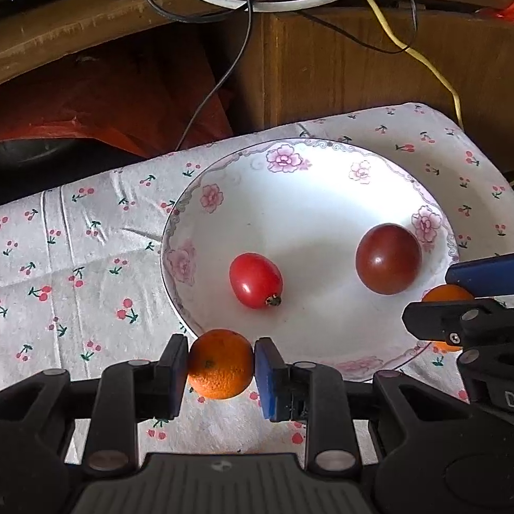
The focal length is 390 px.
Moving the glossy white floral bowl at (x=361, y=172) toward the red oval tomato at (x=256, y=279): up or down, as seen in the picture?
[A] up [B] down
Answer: B
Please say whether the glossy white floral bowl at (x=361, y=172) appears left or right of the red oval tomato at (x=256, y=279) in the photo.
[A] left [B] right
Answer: B
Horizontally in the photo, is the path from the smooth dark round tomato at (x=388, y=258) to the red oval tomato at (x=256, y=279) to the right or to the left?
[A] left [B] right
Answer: A
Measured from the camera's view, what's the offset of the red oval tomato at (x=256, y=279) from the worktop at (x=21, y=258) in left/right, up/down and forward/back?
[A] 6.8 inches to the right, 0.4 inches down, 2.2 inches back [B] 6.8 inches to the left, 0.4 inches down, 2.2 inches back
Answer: A
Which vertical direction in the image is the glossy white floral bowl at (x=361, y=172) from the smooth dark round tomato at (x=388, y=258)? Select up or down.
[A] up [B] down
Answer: A
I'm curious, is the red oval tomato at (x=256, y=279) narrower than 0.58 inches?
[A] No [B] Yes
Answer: A
